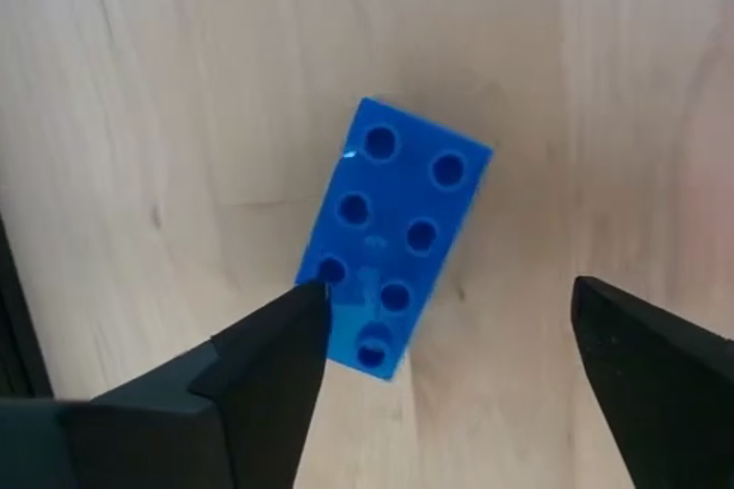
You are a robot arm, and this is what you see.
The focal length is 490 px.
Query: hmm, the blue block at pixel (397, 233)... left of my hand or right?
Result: Left.
